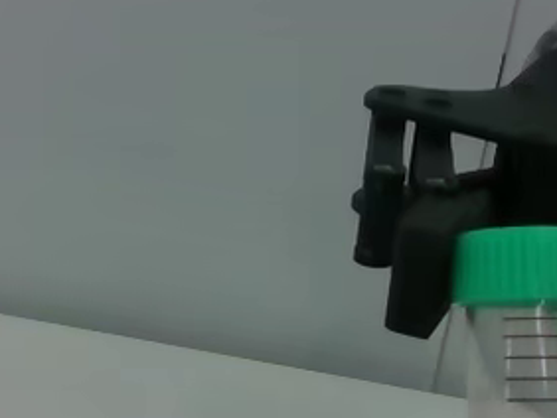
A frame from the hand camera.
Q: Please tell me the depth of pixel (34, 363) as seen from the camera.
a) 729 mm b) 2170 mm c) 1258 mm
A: a) 729 mm
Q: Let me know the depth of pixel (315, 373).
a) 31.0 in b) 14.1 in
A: a) 31.0 in
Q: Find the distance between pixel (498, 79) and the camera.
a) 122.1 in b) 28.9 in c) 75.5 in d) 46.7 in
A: b) 28.9 in
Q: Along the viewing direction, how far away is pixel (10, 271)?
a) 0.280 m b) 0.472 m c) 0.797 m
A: c) 0.797 m
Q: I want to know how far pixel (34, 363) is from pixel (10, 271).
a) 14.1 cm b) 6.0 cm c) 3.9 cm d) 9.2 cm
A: d) 9.2 cm
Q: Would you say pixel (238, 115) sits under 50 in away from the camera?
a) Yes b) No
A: a) Yes
